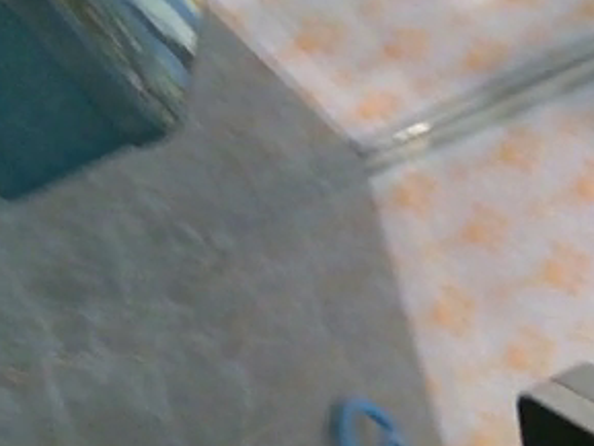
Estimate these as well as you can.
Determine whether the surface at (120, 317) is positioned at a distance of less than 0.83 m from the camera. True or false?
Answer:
true
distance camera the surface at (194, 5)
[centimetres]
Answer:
about 37.9 cm
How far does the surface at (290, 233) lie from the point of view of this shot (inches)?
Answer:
about 23.3 in
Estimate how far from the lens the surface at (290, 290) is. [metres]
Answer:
about 0.550 m
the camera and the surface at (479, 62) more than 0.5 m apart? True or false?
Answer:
true
